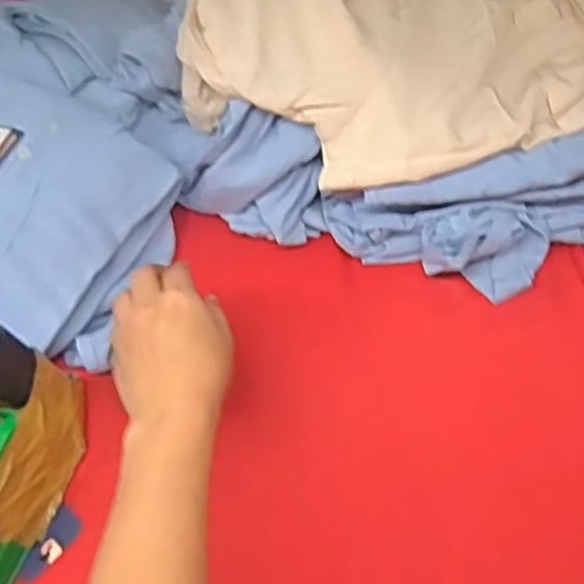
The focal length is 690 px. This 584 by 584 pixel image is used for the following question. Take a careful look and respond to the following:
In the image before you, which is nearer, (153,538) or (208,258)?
(153,538)

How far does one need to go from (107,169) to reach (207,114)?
0.101 metres

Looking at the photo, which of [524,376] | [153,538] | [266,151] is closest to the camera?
[153,538]

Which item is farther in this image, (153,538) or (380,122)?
(380,122)

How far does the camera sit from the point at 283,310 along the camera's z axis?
596 millimetres

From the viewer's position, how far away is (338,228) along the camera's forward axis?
615 millimetres

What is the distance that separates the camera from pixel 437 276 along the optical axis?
1.935 ft

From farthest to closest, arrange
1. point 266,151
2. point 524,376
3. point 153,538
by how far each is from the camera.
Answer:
point 266,151 > point 524,376 > point 153,538

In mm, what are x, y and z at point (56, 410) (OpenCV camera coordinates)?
(-164, 79, 536)

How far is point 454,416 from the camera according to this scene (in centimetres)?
54.3

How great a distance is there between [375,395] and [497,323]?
11.5cm

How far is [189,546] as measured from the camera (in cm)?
37.7

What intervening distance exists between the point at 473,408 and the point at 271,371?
0.161 meters

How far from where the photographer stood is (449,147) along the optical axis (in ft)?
1.791

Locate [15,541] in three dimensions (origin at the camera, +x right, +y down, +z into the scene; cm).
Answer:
(-17.8, 15.9, 51.9)

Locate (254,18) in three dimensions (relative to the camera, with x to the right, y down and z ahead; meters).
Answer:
(-0.033, -0.236, 0.574)

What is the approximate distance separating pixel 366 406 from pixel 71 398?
222 mm

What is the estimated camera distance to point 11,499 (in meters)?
0.506

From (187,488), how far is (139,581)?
0.169 feet

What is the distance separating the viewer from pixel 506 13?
0.605 meters

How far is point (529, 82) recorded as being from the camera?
0.580m

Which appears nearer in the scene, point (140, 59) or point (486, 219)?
point (486, 219)

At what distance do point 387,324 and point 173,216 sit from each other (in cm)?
23.2
